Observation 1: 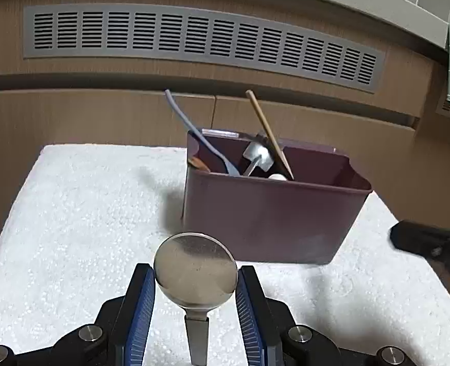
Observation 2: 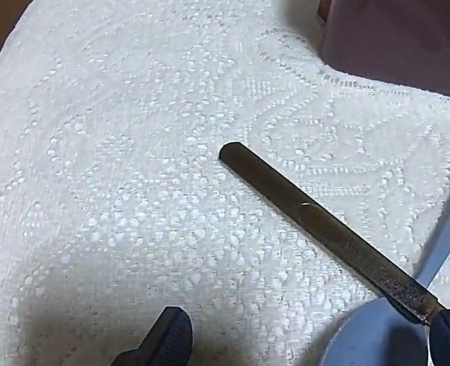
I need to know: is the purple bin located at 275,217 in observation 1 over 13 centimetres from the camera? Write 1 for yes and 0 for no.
1

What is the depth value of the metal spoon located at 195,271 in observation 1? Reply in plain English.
The camera sees the metal spoon located at 195,271 in observation 1 at a depth of 12.0 centimetres.

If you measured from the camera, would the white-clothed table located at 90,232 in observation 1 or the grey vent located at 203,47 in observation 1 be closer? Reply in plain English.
Between the white-clothed table located at 90,232 in observation 1 and the grey vent located at 203,47 in observation 1, the one closer to the camera is the white-clothed table.

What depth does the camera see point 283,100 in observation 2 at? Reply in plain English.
The image puts point 283,100 in observation 2 at a depth of 18.8 centimetres.

